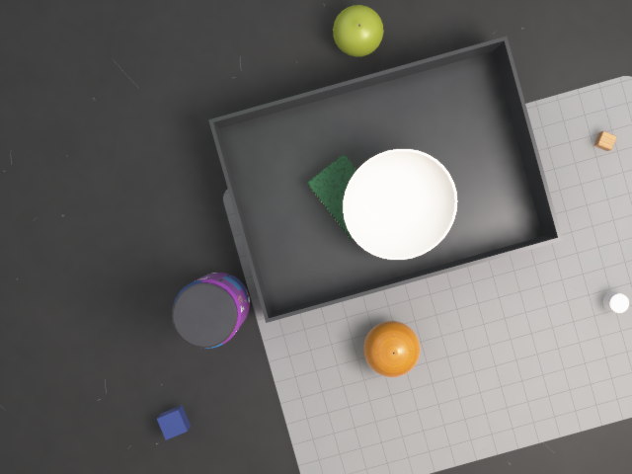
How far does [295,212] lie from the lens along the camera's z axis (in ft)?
3.729

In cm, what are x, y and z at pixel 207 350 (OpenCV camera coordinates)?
(-14.3, 15.0, 114.5)

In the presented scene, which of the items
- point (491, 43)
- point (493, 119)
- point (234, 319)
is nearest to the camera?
point (234, 319)

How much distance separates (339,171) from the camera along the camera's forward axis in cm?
111.1

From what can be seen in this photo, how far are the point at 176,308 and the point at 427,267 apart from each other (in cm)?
34.2

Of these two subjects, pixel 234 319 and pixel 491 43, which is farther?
pixel 491 43

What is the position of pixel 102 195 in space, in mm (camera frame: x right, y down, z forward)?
(-282, -55, 1141)

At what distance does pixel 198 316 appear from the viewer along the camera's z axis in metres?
0.991

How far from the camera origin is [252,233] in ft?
3.731

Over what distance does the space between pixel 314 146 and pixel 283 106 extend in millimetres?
74

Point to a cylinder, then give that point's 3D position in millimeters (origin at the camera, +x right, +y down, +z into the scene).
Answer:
(616, 302), at (387, 84, 1112)

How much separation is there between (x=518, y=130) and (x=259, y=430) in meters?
0.518

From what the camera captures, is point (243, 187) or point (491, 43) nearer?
point (491, 43)

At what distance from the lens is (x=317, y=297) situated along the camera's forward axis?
1139mm

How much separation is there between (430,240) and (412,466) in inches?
12.02

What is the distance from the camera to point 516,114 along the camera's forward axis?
1.096 metres

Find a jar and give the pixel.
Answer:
(210, 310)

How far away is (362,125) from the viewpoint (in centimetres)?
113.4

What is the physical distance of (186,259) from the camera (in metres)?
1.143
